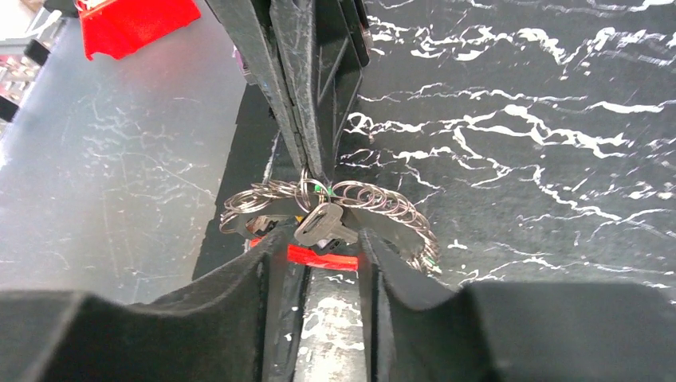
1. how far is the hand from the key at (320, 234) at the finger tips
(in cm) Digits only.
2
